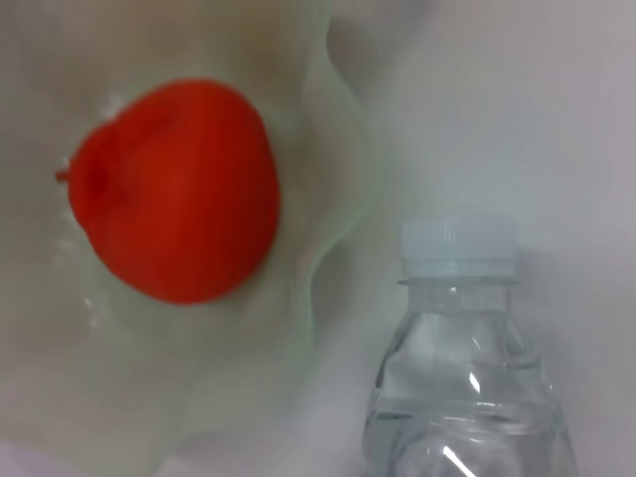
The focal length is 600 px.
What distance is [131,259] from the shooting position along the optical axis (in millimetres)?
222

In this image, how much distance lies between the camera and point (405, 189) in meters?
0.243

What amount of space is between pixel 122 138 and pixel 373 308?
0.116 metres

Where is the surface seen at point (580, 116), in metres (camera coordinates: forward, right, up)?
(0.222, 0.098, 0.045)

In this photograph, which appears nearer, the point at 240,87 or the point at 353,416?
the point at 353,416

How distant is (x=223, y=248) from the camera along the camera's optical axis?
0.211 metres

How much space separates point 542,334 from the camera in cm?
22.0

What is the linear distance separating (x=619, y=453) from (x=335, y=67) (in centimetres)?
18.2

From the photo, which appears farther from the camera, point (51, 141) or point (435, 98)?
point (51, 141)

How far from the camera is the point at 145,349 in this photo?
0.273 meters

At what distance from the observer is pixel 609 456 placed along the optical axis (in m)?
0.208

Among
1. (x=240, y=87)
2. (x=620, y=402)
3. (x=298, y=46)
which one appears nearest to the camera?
(x=620, y=402)

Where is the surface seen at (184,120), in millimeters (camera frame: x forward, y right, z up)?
(205, -43, 41)

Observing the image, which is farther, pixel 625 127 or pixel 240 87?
pixel 240 87

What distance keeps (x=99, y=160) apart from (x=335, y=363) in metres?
0.122

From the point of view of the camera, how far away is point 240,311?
0.854 feet

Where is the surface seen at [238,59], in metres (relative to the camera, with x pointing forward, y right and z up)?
(0.269, -0.032, 0.080)

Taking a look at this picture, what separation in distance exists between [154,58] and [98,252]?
98 millimetres

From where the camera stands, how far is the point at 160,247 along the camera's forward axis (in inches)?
8.21

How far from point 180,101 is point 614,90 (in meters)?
0.154

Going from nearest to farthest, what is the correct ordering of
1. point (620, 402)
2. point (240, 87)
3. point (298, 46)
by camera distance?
point (620, 402) < point (298, 46) < point (240, 87)

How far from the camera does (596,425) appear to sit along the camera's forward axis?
21.1 cm

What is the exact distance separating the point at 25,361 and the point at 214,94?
141 millimetres
